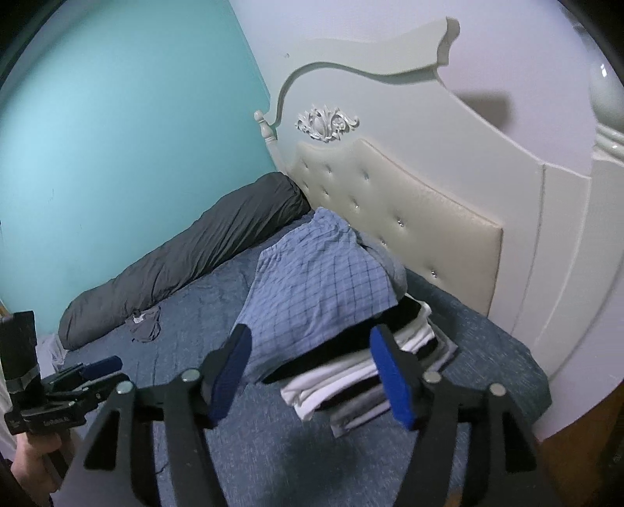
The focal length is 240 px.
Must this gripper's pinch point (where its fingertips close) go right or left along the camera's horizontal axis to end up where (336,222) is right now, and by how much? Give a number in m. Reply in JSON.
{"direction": "right", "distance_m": 0.037}

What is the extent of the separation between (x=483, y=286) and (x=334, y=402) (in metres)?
0.329

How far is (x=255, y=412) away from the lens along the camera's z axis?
45.0cm

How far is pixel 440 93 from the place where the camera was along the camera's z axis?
23.5cm

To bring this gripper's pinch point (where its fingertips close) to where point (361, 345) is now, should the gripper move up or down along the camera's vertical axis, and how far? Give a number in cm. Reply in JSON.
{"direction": "down", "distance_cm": 6.6}

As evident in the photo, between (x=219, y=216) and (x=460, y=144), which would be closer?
(x=460, y=144)

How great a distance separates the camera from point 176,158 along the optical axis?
1.065m

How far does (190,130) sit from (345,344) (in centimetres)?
131.2

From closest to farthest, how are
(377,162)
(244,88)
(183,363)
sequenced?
(377,162), (183,363), (244,88)

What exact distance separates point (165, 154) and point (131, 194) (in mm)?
309

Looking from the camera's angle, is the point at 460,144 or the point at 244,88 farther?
the point at 244,88

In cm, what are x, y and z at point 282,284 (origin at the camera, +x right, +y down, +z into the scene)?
(-4.1, 2.2, 33.1)

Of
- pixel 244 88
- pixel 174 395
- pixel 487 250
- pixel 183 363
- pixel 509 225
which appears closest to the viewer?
pixel 174 395

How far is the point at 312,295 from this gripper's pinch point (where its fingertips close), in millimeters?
149

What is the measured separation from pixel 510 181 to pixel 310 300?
0.309 m

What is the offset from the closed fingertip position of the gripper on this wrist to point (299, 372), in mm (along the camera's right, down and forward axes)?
(-19, 108, 182)

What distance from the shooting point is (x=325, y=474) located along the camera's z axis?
0.291 metres

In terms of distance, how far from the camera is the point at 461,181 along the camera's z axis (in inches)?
12.09

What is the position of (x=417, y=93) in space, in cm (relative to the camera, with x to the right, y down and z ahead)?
(16.0, -26.7, 26.8)

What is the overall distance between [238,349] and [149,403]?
0.158 feet

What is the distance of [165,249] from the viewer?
107.8 cm

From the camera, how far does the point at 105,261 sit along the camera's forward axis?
110.1 cm

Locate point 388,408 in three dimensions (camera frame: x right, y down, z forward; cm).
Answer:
(13.0, 23.9, 34.3)

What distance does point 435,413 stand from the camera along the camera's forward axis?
0.059 meters

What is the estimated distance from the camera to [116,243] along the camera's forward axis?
1.100m

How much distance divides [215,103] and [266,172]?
521mm

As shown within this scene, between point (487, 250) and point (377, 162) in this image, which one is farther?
point (377, 162)
